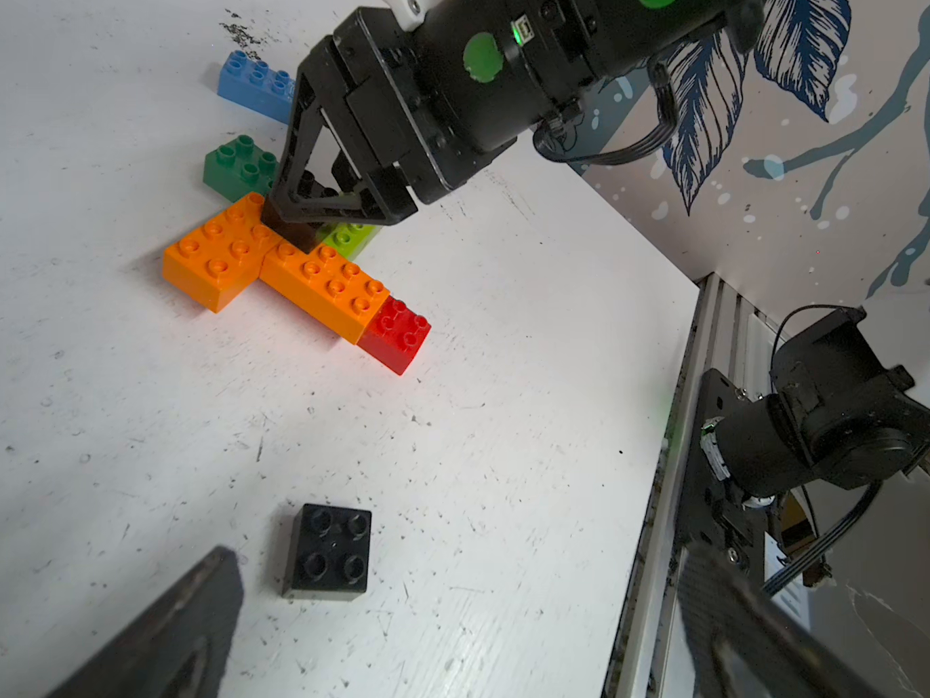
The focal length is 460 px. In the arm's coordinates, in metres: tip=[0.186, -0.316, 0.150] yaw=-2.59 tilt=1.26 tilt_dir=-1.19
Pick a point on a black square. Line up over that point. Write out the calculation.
Black square: at (328, 568)
Spot straight below the gripper: (300, 662)
Error right in the image ≈ 0.000 m
Error up in the image ≈ 0.026 m
Image right, in the arm's axes = (cos(yaw), sin(yaw)) = (cos(-2.59), sin(-2.59)) = (-0.852, -0.524)
Image up, in the arm's axes = (-sin(yaw), cos(yaw)) = (0.524, -0.852)
Move = error right × image right + error up × image up = 0.000 × (-0.852, -0.524) + 0.026 × (0.524, -0.852) = (0.014, -0.022) m
New position = tip + move = (0.186, -0.316) + (0.014, -0.022) = (0.200, -0.338) m
Length of the move = √(0.014² + (-0.022)²) = 0.026 m
Lined up before moving (within 0.02 m)? 0.026 ≥ 0.02, so no
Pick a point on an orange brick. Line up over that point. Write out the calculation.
Orange brick: at (215, 258)
Spot straight below the gripper: (300, 662)
Error right in the image ≈ -0.085 m
Error up in the image ≈ 0.142 m
Image right, in the arm's axes = (cos(yaw), sin(yaw)) = (cos(-2.59), sin(-2.59)) = (-0.852, -0.524)
Image up, in the arm's axes = (-sin(yaw), cos(yaw)) = (0.524, -0.852)
Move = error right × image right + error up × image up = -0.085 × (-0.852, -0.524) + 0.142 × (0.524, -0.852) = (0.147, -0.076) m
New position = tip + move = (0.186, -0.316) + (0.147, -0.076) = (0.333, -0.392) m
Length of the move = √(0.147² + (-0.076)²) = 0.165 m
Lined up before moving (within 0.02 m)? 0.165 ≥ 0.02, so no
